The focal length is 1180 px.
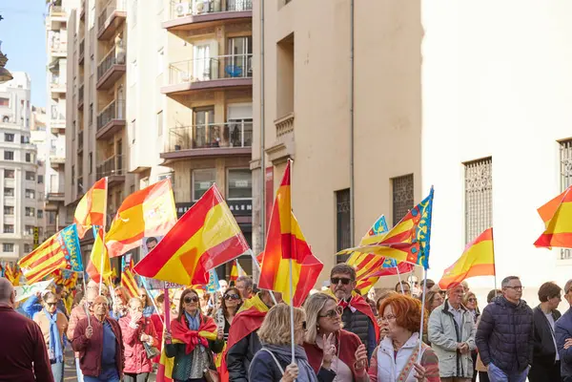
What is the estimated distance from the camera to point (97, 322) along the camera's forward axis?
523 inches

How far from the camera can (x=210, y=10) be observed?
145ft

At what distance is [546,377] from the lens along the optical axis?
13.4m

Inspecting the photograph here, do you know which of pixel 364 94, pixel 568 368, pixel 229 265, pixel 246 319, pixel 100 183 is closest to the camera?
pixel 246 319

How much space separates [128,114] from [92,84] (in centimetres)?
1066

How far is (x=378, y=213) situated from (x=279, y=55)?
7.82m

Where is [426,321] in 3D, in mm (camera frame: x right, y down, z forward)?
(1592, 1473, 13336)

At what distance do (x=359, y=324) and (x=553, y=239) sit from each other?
8.81ft

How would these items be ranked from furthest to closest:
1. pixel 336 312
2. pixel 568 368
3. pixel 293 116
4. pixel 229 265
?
1. pixel 229 265
2. pixel 293 116
3. pixel 568 368
4. pixel 336 312

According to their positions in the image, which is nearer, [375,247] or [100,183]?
[375,247]

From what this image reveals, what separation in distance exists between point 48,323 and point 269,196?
14243 millimetres

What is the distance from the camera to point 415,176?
2100 cm

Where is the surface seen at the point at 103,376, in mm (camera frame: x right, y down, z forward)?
(-2045, 2077, 13195)

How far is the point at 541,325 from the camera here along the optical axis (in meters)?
13.2

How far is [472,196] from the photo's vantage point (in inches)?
755

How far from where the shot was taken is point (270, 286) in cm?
858

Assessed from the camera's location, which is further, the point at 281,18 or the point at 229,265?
the point at 229,265

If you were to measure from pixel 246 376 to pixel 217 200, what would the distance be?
2.19m

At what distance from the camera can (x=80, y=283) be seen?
49.0 metres

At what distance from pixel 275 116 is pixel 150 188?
1378 centimetres

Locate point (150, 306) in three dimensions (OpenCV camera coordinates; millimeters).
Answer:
(-2140, 1810, 18562)

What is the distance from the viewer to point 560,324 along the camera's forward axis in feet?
38.5

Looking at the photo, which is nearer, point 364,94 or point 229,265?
point 364,94
